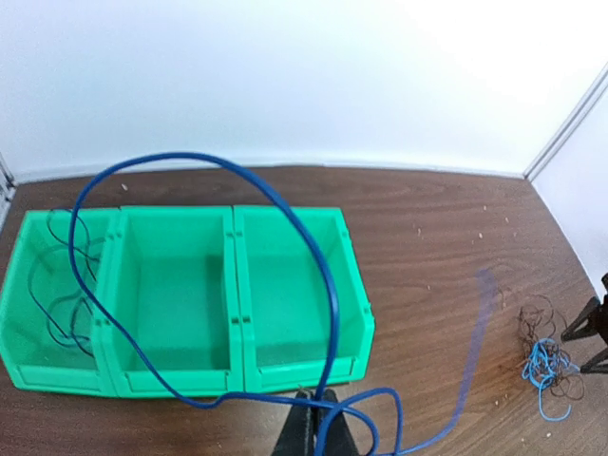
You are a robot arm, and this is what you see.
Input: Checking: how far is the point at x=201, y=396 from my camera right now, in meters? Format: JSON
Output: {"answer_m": 0.278}
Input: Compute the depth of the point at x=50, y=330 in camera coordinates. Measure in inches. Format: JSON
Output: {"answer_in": 10.4}
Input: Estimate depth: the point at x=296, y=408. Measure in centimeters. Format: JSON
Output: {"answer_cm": 8.0}
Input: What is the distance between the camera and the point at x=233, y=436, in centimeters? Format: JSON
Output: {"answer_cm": 26.4}
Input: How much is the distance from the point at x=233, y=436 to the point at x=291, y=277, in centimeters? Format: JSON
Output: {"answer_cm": 19.5}
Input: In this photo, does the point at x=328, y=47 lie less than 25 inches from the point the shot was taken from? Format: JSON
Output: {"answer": true}
